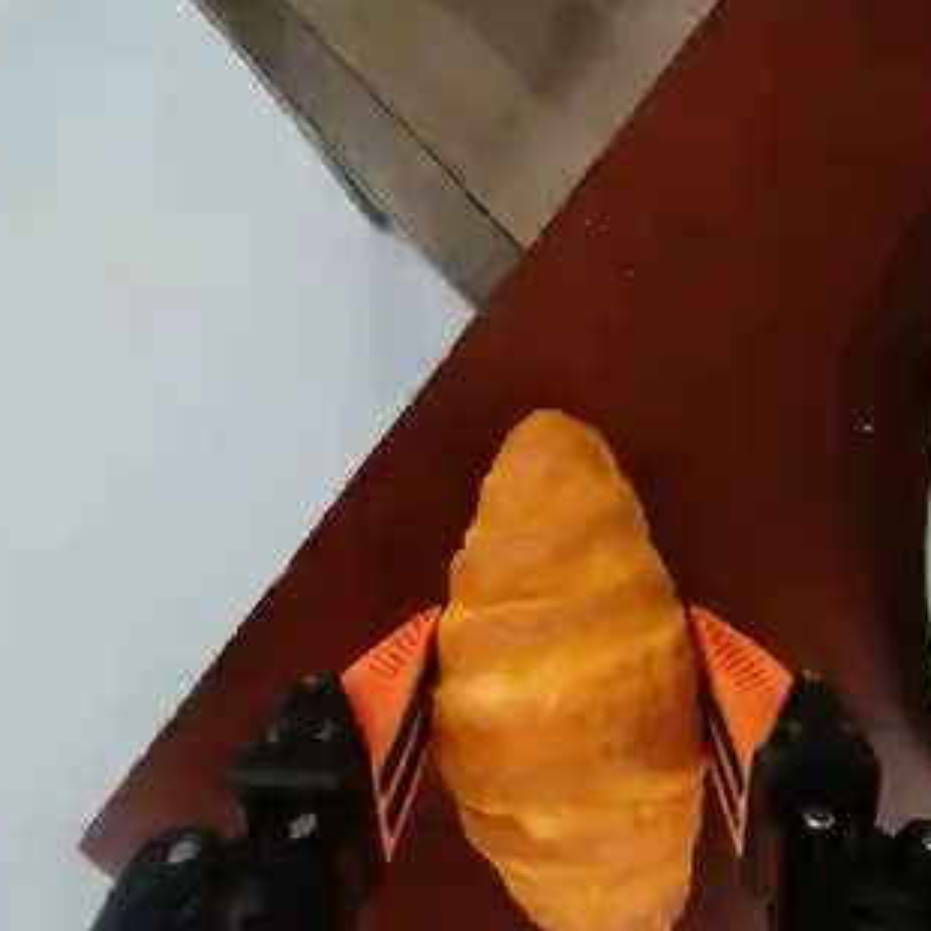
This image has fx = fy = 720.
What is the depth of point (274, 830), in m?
0.123
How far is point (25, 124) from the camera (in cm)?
86.1
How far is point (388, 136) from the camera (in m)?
0.309
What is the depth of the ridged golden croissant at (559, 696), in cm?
16.4
